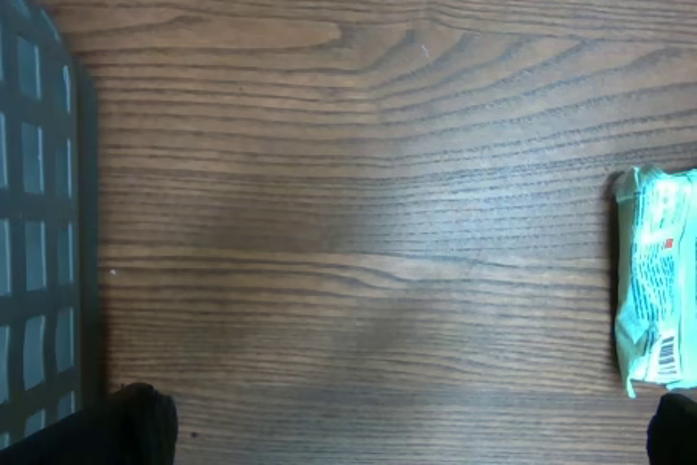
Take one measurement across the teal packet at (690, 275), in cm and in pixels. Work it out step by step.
Actual span: about 11.0 cm
Opposite edges: (690, 171), (692, 387)
Span in pixels = sqrt((692 - 690)^2 + (387 - 171)^2) = 216 px
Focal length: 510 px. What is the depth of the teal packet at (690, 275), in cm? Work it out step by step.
Distance from the camera = focal length * actual span / span in pixels = 510 * 11.0 / 216 = 26.0 cm
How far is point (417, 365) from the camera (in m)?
0.268
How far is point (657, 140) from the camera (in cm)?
27.4
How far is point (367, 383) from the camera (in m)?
0.267
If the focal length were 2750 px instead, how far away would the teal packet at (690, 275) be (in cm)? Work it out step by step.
Distance from the camera = focal length * actual span / span in pixels = 2750 * 11.0 / 216 = 140.0 cm
